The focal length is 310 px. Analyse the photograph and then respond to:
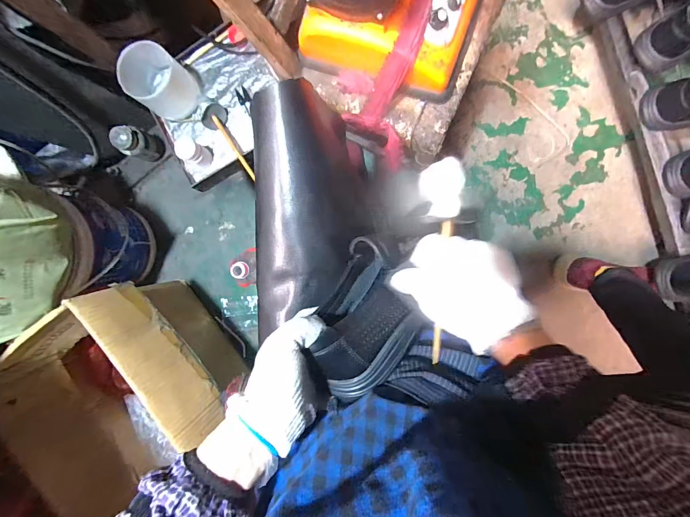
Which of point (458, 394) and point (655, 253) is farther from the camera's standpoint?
point (655, 253)

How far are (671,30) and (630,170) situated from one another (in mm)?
284

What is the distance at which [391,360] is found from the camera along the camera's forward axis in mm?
326

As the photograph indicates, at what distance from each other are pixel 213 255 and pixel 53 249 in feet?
1.103

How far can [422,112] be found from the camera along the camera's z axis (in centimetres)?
49.0

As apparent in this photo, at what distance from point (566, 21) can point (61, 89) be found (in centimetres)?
110.3

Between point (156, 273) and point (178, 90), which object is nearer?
point (178, 90)

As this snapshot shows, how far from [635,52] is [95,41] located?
3.192ft

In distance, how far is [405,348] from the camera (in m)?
0.335

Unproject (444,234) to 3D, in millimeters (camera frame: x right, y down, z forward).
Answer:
(98, -24, 310)

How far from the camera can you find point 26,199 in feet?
1.596

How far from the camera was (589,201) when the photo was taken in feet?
2.487

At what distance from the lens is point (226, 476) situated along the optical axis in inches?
9.59

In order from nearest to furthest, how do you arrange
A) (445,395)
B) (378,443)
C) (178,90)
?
1. (378,443)
2. (445,395)
3. (178,90)

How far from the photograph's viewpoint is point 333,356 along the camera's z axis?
30.1 centimetres

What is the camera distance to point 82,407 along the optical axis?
2.151 ft

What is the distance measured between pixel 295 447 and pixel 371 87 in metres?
0.476

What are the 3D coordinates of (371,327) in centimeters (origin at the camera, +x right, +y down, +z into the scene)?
(2.7, 7.0, 32.0)

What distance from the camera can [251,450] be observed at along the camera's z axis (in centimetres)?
25.4

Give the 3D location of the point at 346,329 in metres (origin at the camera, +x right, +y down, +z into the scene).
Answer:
(0.001, 0.069, 0.306)

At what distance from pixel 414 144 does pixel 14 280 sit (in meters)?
0.668

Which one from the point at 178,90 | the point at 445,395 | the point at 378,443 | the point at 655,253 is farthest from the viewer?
the point at 655,253
